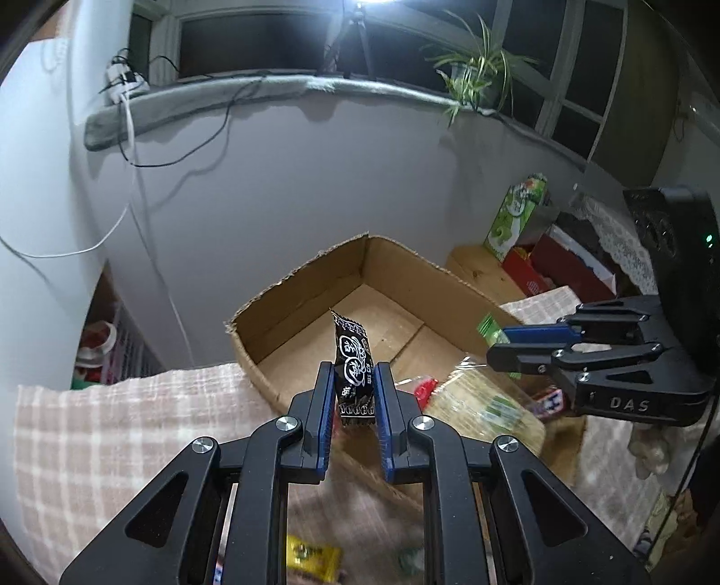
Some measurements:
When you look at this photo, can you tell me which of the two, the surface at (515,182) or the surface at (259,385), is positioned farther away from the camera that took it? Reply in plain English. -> The more distant is the surface at (515,182).
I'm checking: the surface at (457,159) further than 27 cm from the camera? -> Yes.
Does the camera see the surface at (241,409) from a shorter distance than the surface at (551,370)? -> No.
